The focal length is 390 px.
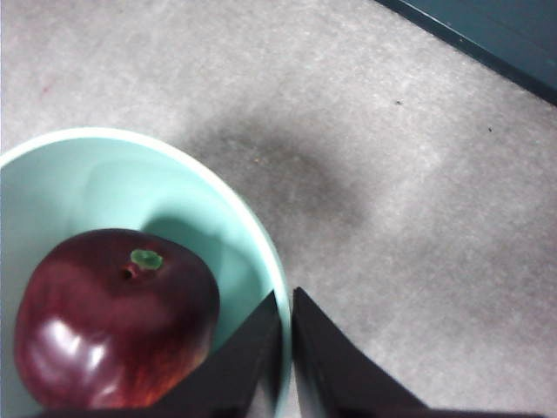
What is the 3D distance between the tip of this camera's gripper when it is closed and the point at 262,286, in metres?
0.02

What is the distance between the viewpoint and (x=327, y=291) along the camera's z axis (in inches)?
6.12

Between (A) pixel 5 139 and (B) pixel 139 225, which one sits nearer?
(B) pixel 139 225

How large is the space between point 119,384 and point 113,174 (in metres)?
0.07

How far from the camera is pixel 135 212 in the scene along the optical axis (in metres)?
0.15

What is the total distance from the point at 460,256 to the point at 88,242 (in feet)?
0.42

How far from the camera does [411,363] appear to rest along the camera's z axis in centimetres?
14.8

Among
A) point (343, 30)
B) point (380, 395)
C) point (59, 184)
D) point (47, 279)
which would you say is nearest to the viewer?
point (380, 395)

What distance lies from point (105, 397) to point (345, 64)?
0.14 m

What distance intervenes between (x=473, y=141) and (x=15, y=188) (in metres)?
0.16

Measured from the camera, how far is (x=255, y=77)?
0.16m

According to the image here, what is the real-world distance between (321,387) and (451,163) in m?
0.10

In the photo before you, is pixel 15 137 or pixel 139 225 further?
pixel 15 137

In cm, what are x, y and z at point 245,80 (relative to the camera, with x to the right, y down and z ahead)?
(-1.7, -5.3, 16.4)

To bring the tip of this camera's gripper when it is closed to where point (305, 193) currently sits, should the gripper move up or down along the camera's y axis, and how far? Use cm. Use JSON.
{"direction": "up", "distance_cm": 3.5}

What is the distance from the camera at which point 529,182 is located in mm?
141

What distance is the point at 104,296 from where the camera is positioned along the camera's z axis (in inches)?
4.22

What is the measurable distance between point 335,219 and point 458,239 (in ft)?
0.15

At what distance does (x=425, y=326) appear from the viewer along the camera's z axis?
5.81 inches

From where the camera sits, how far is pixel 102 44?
179mm

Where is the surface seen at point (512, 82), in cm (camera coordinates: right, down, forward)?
(8.2, -4.6, 14.3)

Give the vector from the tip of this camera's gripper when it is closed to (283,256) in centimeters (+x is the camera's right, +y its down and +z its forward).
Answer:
(-0.2, -1.0, 3.6)

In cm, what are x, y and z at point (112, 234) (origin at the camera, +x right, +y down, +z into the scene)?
(-5.3, 0.8, 12.1)

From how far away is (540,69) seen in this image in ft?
0.44

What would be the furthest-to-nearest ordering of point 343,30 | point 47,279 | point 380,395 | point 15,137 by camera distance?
1. point 15,137
2. point 343,30
3. point 47,279
4. point 380,395

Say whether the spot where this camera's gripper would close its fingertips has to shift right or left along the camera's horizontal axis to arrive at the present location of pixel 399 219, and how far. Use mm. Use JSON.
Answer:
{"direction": "right", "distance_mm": 43}
